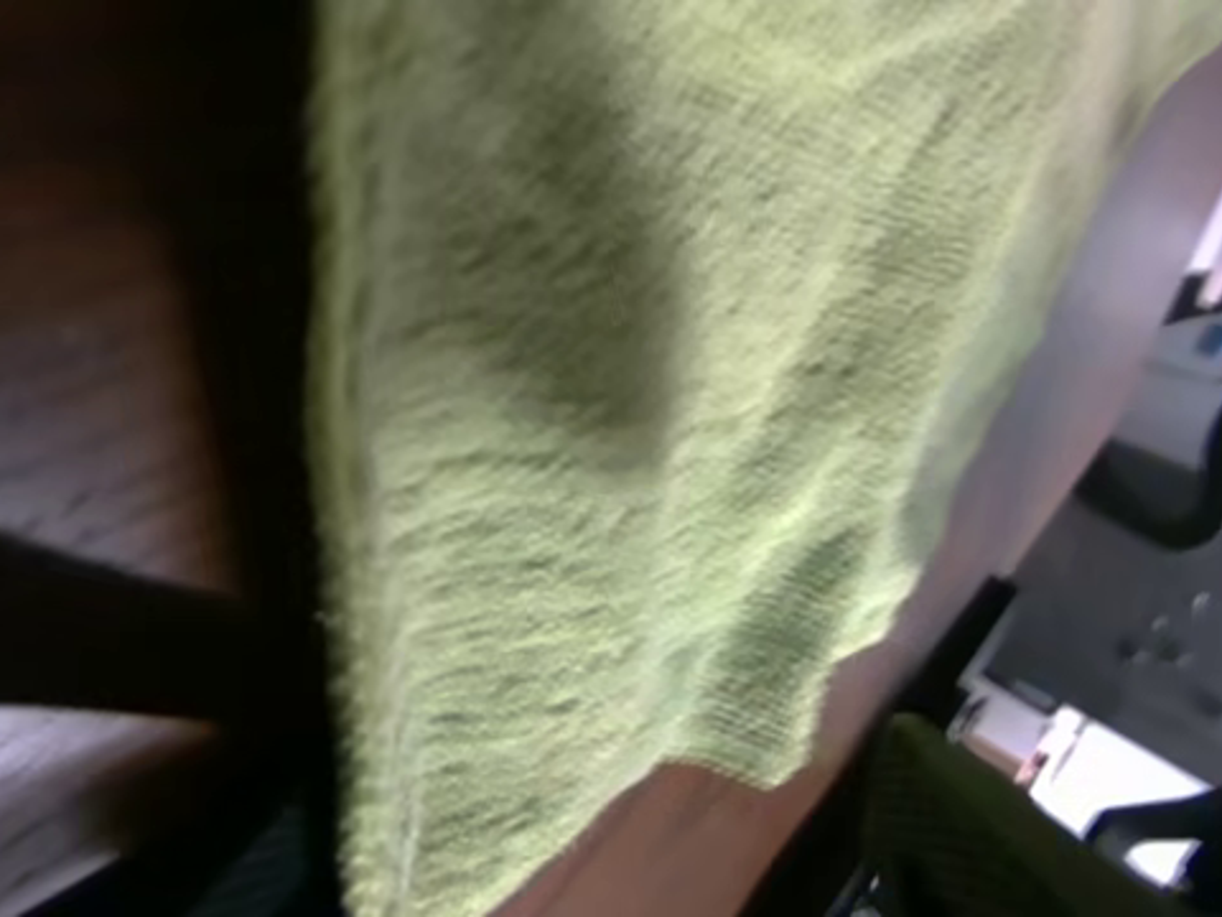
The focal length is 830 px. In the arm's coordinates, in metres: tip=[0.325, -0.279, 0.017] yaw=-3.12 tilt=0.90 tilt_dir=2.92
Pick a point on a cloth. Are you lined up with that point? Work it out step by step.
Cloth: pixel (701, 215)
Going straight down, the gripper lands at: (498, 673)
Offset right in the picture ~ 0.038 m
Offset up in the picture ~ 0.048 m
Picture right, in the arm's axes = (cos(yaw), sin(yaw)) = (cos(-3.12), sin(-3.12)) = (-1.000, -0.022)
Picture up, in the arm's axes = (-sin(yaw), cos(yaw)) = (0.022, -1.000)
Move = offset right * picture right + offset up * picture up = 0.038 * (-1.000, -0.022) + 0.048 * (0.022, -1.000) = (-0.037, -0.049) m
Target = tip + move = (0.325, -0.279) + (-0.037, -0.049) = (0.288, -0.328) m
Distance to move = sqrt((-0.037)**2 + (-0.049)**2) = 0.061 m
Lined up (within 0.02 m)? 0.061 >= 0.02, so no
